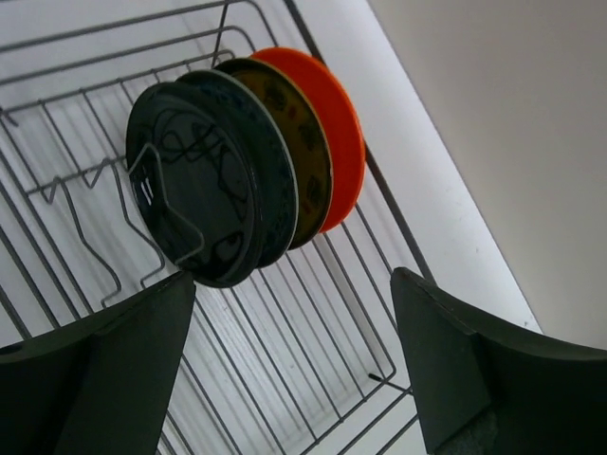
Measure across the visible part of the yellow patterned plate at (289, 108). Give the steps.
True size ≈ 12.3 cm
Opposite edges: (253, 60), (321, 226)
Apparent size = √((321 − 253)² + (226 − 60)²) = 179 px
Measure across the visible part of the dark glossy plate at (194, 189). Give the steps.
True size ≈ 14.5 cm
Opposite edges: (165, 82), (225, 286)
Apparent size = √((225 − 165)² + (286 − 82)²) = 213 px
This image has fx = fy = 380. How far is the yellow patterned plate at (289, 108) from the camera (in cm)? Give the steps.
Distance from the camera = focal length × true size / apparent size = 380 × 12.3 / 179 = 26.1 cm
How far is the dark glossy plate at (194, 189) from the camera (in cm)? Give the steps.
Distance from the camera = focal length × true size / apparent size = 380 × 14.5 / 213 = 25.9 cm
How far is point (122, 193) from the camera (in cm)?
31.9
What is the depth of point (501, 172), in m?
0.445
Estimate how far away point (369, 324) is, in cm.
40.2
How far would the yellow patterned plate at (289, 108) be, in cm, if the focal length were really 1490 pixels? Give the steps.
Distance from the camera = focal length × true size / apparent size = 1490 × 12.3 / 179 = 102.4 cm
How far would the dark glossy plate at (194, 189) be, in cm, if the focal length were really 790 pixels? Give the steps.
Distance from the camera = focal length × true size / apparent size = 790 × 14.5 / 213 = 53.8 cm
